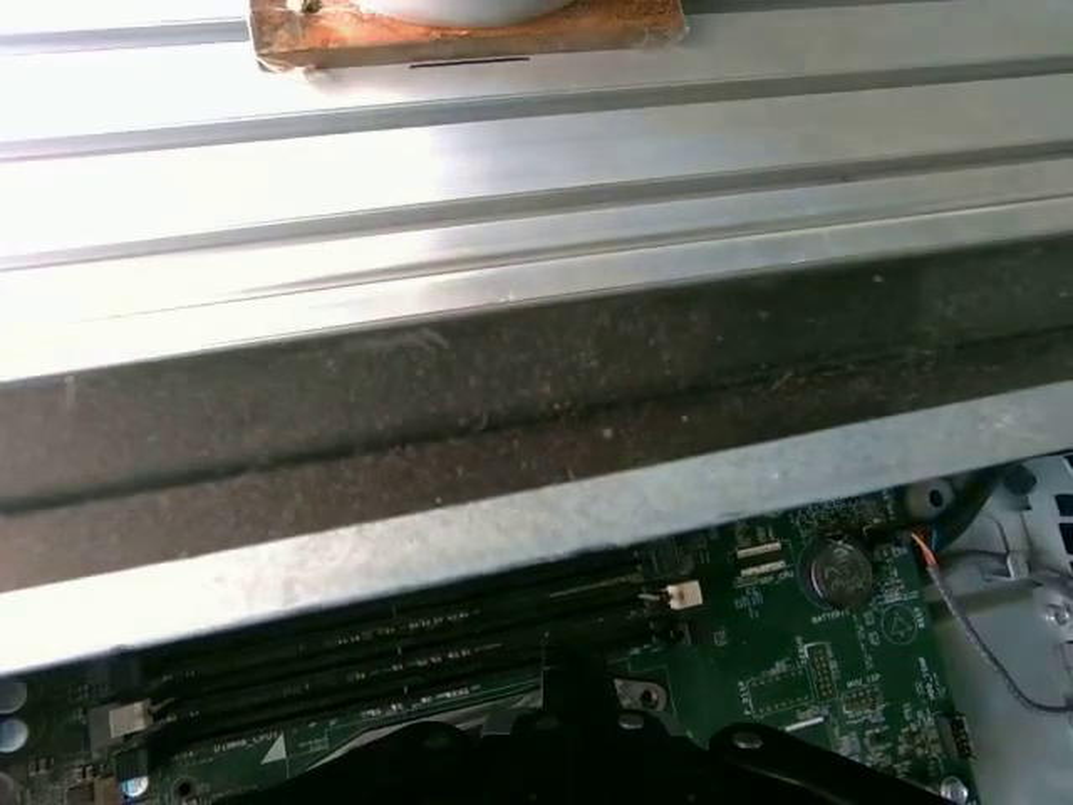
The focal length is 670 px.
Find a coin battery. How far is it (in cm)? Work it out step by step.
Pixel: (835, 569)
Edges: (799, 559), (874, 584)
Size in the image = √((874 - 799)² + (584 - 559)²) = 79 px
True size ≈ 2.4 cm
Distance = focal length × true size / size in the image = 670 × 2.4 / 79 = 20.4 cm
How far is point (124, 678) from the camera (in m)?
0.158
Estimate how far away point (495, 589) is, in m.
0.188
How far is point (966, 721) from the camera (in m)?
0.217
